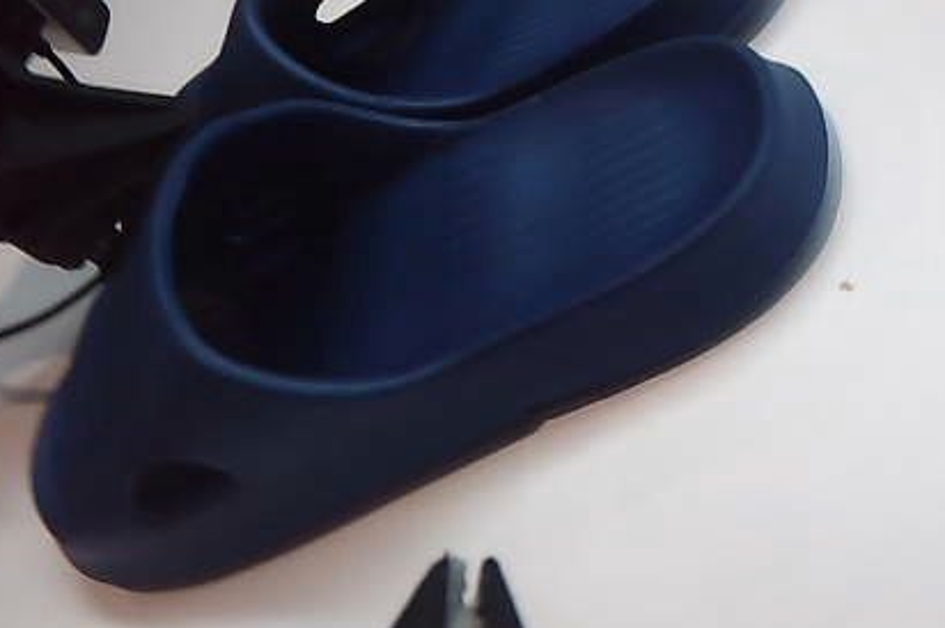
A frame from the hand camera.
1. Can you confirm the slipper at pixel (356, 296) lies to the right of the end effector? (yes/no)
no
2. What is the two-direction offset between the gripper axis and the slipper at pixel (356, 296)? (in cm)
left 5.4 cm / down 10.2 cm
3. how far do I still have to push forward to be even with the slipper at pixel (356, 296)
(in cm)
17.2 cm
